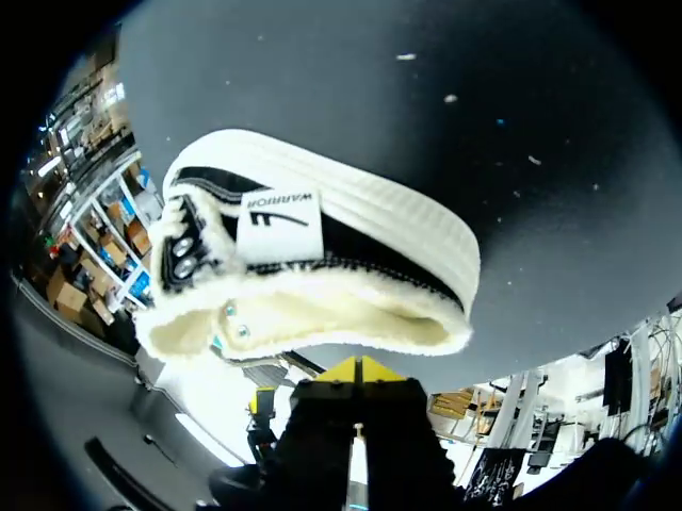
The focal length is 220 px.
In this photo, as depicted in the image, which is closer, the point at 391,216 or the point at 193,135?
the point at 391,216

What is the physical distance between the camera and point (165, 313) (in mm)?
63

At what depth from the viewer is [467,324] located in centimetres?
8.9

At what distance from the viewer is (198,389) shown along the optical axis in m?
2.647

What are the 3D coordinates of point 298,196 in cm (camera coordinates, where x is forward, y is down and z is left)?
(8.9, -3.2, 2.4)

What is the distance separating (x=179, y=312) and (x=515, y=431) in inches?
77.95

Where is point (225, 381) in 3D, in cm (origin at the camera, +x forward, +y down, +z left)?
(276.7, 172.1, 204.3)

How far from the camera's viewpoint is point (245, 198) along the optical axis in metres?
0.087

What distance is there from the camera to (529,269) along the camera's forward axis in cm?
9.4

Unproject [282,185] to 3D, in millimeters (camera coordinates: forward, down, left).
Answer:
(93, -39, 33)

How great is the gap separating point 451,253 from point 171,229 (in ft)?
0.467

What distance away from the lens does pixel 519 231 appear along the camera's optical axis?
83mm

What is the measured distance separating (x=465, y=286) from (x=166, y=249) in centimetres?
14.4

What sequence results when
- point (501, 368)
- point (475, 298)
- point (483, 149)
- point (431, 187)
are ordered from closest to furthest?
point (483, 149), point (431, 187), point (475, 298), point (501, 368)

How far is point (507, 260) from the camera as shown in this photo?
0.098 m

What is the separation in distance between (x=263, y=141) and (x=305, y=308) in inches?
4.15

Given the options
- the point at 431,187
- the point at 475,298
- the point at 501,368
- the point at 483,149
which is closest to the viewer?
the point at 483,149

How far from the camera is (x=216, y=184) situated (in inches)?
3.92

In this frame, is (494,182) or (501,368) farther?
(501,368)

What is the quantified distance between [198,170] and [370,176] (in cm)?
10.8

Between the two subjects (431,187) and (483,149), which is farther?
(431,187)

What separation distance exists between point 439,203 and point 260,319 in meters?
0.125

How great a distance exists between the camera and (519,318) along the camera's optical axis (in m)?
0.123
